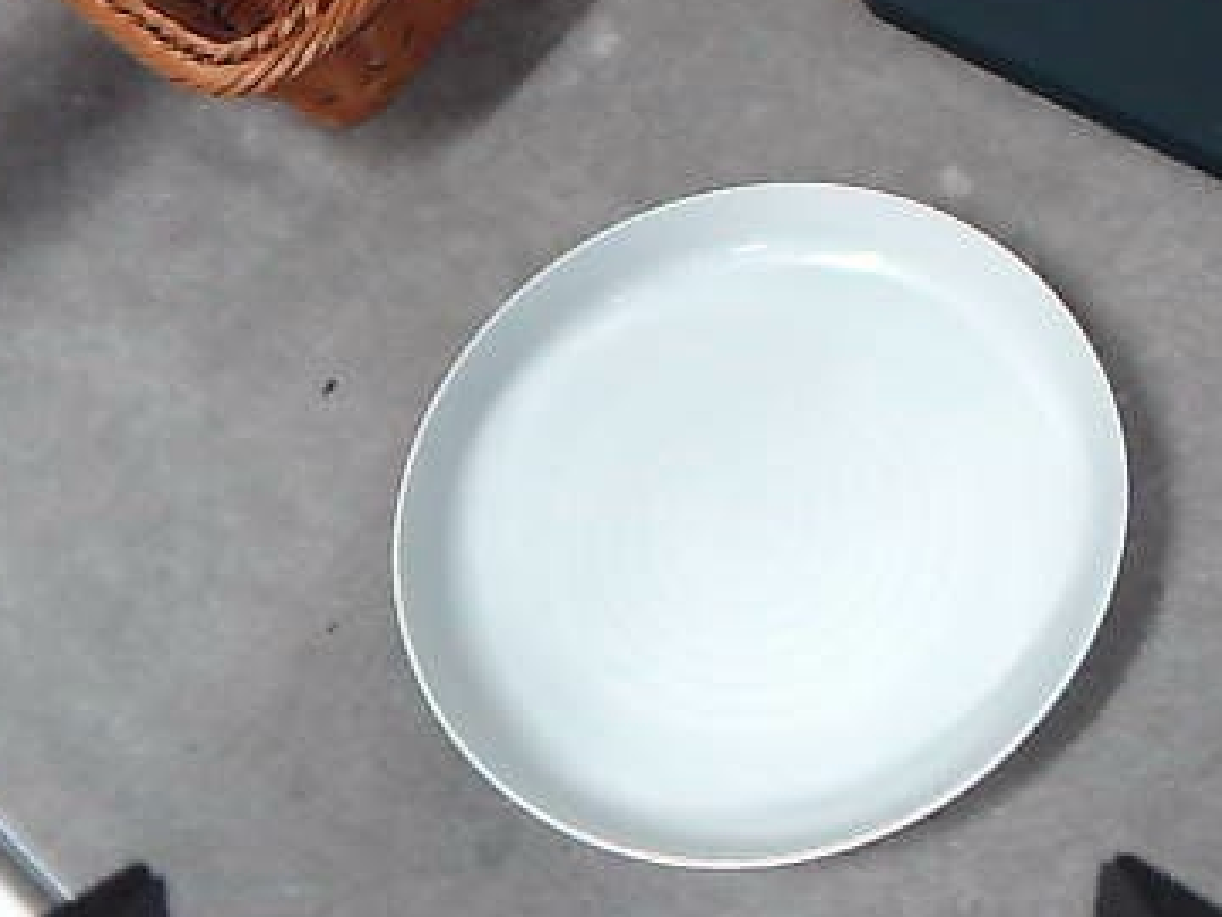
The white plate — how wide is it in reality?
about 18.5 centimeters

How far is the white plate from me, looking through this camera?
about 39.2 centimeters

